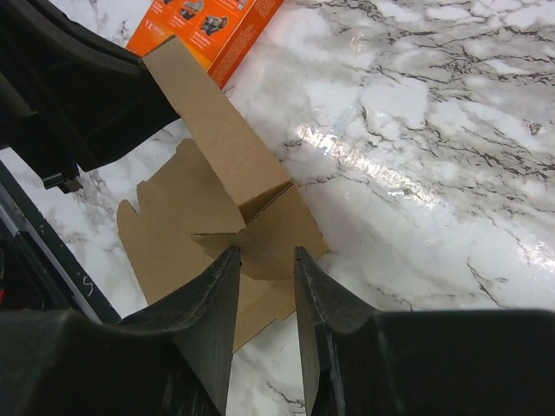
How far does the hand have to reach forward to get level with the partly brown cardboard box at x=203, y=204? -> about 9.2 centimeters
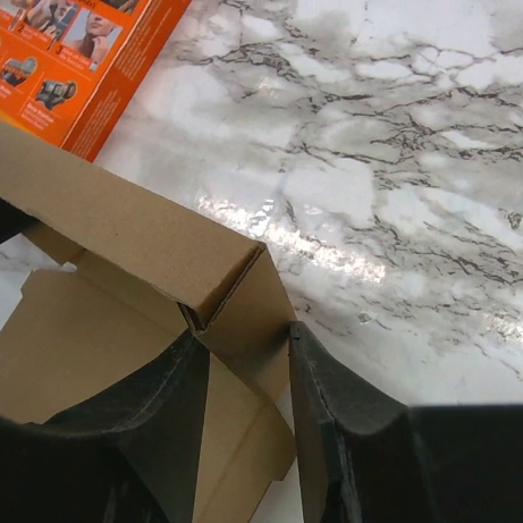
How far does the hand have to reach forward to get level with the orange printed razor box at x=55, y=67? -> about 14.4 centimeters
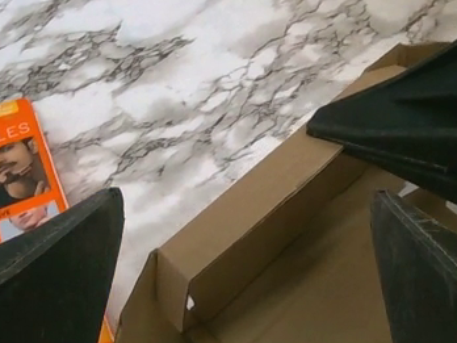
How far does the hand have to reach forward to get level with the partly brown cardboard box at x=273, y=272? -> about 4.0 centimeters
